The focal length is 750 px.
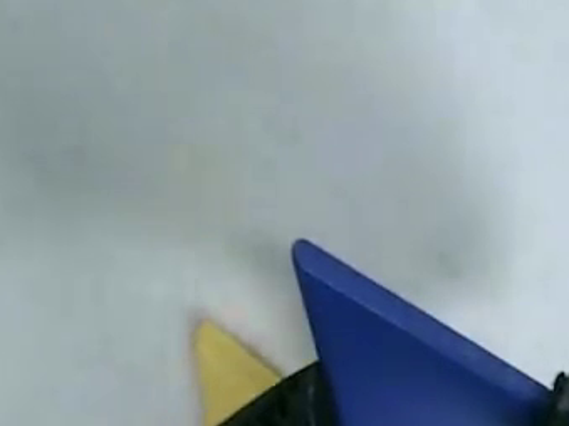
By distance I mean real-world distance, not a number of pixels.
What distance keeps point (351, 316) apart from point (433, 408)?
0.070ft

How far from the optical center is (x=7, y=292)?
0.16 meters

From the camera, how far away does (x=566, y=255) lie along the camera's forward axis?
130 mm

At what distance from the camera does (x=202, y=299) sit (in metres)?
0.15

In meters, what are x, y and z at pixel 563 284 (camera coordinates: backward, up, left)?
(-0.132, -0.013, -0.050)

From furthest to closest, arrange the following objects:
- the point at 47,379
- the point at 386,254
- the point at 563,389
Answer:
the point at 47,379, the point at 386,254, the point at 563,389

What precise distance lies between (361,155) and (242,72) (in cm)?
2.4

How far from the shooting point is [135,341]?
0.516 feet

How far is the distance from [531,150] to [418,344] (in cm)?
4.0

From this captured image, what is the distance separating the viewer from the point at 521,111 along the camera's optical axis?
0.398 feet

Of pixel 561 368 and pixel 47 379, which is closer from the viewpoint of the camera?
pixel 561 368

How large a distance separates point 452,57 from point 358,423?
0.06 m

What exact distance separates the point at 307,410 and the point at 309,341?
0.116 ft

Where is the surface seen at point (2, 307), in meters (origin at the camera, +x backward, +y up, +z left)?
(-0.160, -0.019, 0.055)

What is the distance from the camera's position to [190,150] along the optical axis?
137 millimetres

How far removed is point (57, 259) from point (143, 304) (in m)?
0.02

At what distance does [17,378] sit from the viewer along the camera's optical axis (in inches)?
6.60

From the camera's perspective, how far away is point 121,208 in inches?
5.71

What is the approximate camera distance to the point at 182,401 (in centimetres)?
16.1

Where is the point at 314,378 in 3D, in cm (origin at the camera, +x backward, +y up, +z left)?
(-11.9, -2.6, -0.5)

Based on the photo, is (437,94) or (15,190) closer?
(437,94)

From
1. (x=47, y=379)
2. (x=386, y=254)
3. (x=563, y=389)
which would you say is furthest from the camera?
(x=47, y=379)

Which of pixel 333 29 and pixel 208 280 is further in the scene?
pixel 208 280
